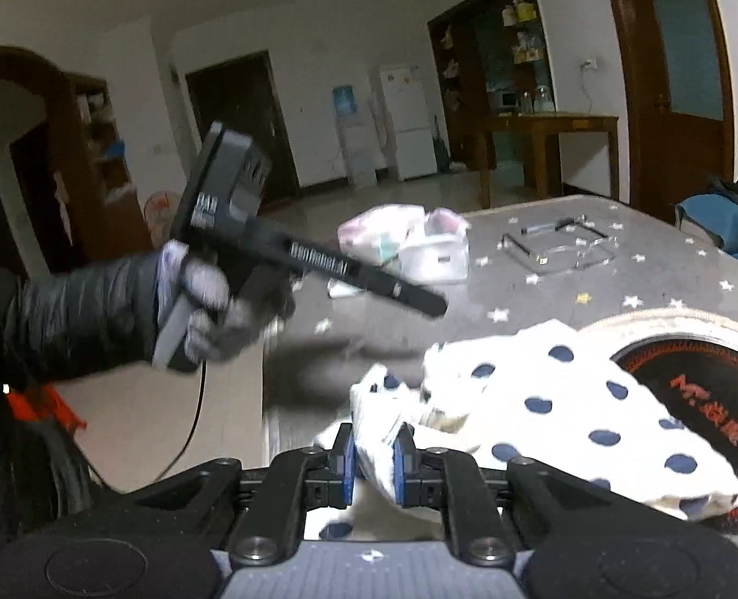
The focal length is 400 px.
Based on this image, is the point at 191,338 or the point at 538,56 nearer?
the point at 191,338

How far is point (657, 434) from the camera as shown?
0.184m

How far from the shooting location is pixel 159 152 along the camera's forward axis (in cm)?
367.3

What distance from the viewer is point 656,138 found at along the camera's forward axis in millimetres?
1985

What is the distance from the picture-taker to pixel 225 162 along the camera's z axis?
0.803 feet

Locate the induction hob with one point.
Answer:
(713,394)

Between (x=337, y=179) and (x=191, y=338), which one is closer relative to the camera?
(x=191, y=338)

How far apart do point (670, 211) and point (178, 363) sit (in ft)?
9.479

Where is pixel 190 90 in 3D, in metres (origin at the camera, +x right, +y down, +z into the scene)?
(-2.219, -2.687, 4.105)

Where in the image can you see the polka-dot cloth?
(558,410)

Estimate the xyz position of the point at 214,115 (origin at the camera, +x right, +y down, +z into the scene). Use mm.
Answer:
(-1928, -2350, 4318)

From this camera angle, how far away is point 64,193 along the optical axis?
2.879 metres

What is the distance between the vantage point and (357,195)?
14.436 ft

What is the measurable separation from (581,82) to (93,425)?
3867mm

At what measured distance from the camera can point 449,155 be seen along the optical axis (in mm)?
4954

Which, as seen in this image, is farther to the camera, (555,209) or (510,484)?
(555,209)

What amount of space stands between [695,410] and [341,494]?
0.311 m

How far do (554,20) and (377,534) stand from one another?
3.477 meters

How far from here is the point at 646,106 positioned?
6.235 feet
